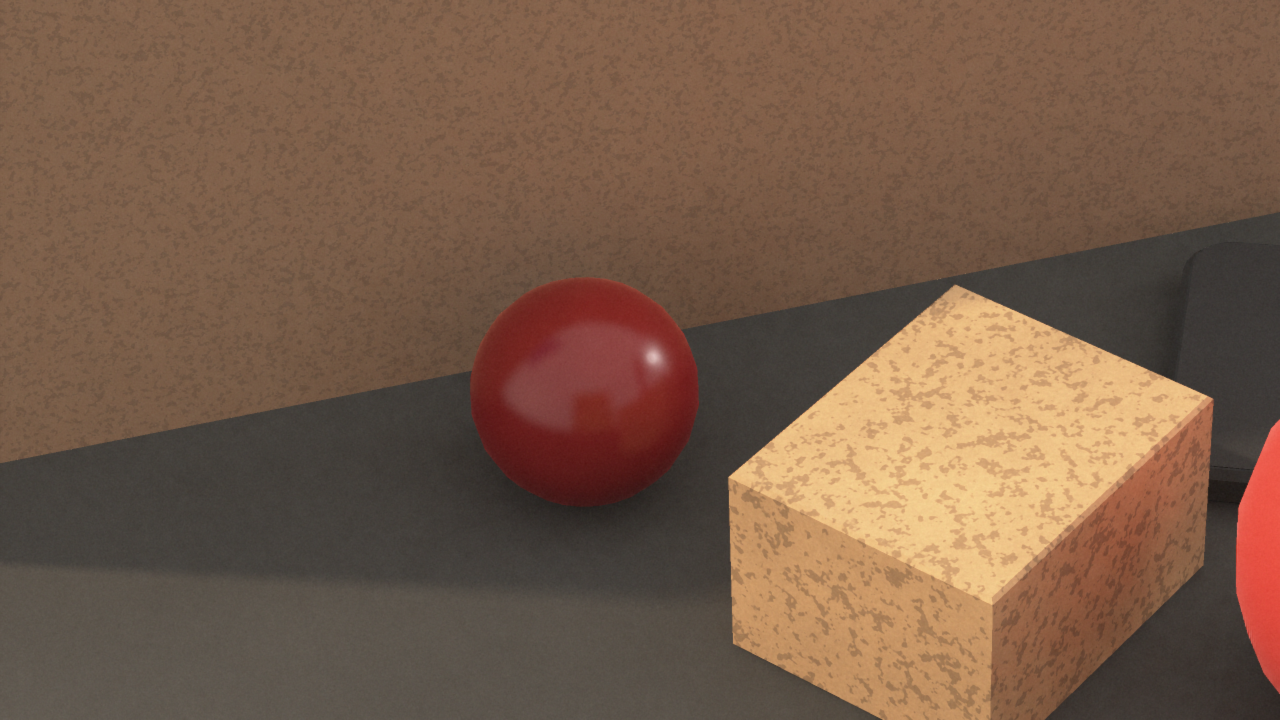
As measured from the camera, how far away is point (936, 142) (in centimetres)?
85.6

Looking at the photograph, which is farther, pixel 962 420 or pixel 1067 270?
pixel 1067 270

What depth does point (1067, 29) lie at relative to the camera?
84.8cm

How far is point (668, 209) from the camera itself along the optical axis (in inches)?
33.42

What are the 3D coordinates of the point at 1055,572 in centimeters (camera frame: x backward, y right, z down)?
(-75.6, 7.2, 3.7)

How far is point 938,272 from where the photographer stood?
0.877 m

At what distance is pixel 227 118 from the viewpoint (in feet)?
2.652

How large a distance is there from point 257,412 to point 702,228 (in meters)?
0.094

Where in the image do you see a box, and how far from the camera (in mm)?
[969, 518], 758 mm

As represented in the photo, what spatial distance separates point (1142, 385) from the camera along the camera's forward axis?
785 mm

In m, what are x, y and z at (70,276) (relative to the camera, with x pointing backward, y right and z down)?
(-0.821, -0.106, -0.016)

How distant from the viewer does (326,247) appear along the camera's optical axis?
32.77 inches

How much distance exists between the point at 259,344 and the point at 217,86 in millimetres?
61

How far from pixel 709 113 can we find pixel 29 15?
0.441 ft

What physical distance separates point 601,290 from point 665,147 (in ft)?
0.140

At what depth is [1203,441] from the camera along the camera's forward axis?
0.786 m

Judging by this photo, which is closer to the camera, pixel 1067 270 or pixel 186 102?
pixel 186 102
